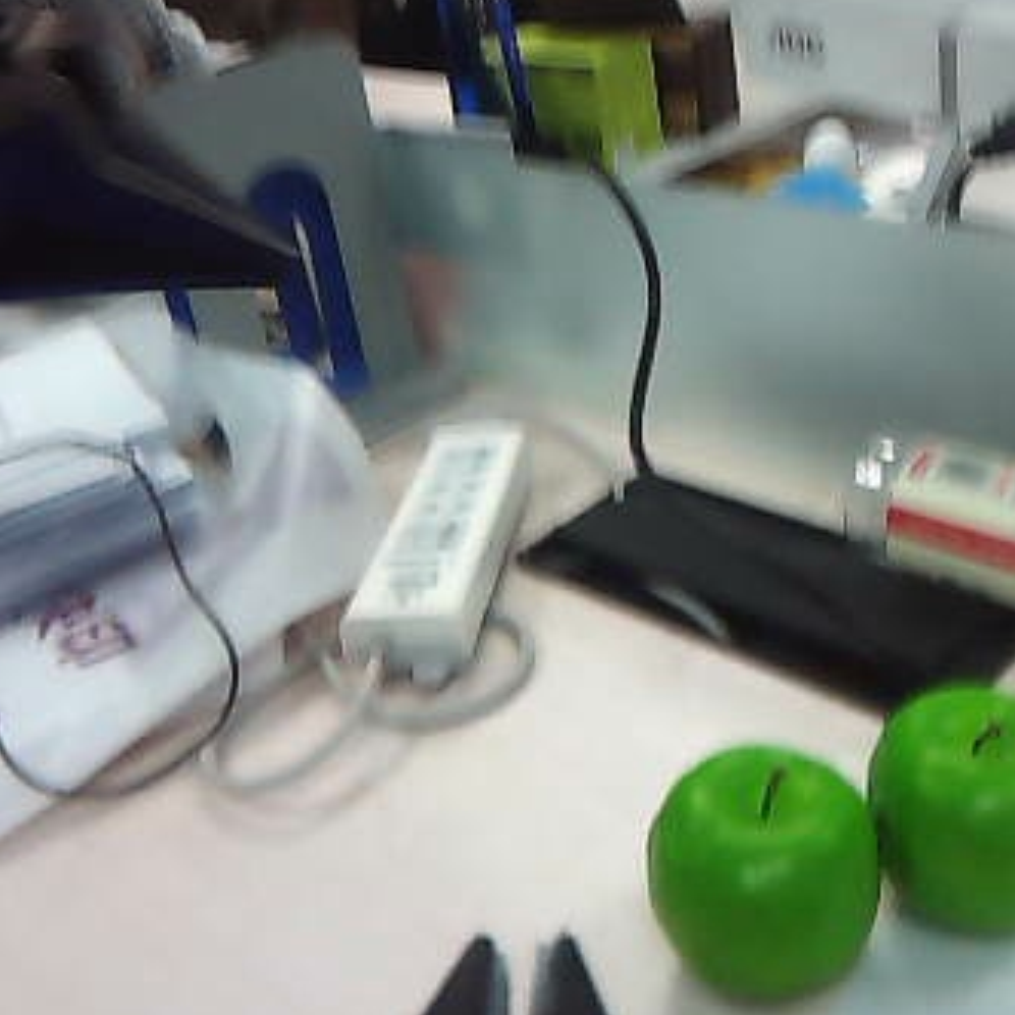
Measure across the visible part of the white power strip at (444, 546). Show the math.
Real size ≈ 6.2 cm
Opposite edges: (389, 528), (502, 566)
Apparent size = √((502 - 389)² + (566 - 528)²) = 119 px
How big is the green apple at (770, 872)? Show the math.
Real size ≈ 7.6 cm
Opposite edges: (649, 872), (878, 872)
Apparent size = 878 - 649 = 229 px
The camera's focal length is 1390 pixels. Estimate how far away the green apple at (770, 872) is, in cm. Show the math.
Depth = focal length · real size / apparent size = 1390 · 7.6 / 229 = 46.1 cm
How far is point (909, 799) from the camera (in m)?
0.472
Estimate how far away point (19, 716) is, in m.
0.632
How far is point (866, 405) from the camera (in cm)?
73.5
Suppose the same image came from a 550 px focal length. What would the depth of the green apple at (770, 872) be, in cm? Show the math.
Depth = focal length · real size / apparent size = 550 · 7.6 / 229 = 18.3 cm
